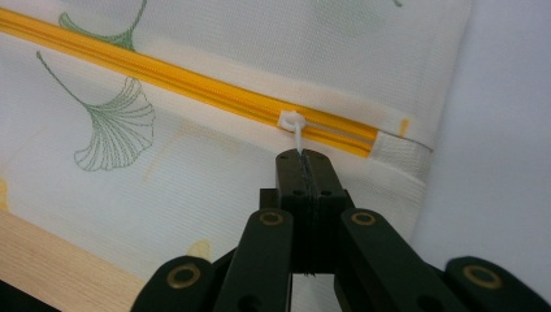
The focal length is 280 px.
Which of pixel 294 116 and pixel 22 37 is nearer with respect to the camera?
pixel 294 116

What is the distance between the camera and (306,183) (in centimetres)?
8.5

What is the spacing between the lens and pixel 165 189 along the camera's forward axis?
0.464 ft

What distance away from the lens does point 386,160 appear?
4.31 inches

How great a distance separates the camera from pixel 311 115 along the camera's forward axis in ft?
0.390

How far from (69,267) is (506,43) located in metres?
0.229

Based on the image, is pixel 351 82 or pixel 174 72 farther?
pixel 174 72

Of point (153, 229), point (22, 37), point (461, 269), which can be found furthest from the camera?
point (22, 37)

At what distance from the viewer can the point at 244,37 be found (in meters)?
0.137

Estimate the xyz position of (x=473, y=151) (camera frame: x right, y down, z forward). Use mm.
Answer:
(81, -2, 115)

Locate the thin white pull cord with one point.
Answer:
(296, 138)

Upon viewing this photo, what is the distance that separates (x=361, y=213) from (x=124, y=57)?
15.2 cm

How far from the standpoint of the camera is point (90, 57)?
0.524 ft

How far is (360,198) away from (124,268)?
0.116 meters

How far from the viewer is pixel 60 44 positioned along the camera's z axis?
164 millimetres

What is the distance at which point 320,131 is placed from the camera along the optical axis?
0.385 ft

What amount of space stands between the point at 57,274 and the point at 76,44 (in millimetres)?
127

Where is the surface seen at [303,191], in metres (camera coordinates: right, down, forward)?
(0.008, 0.010, 0.080)
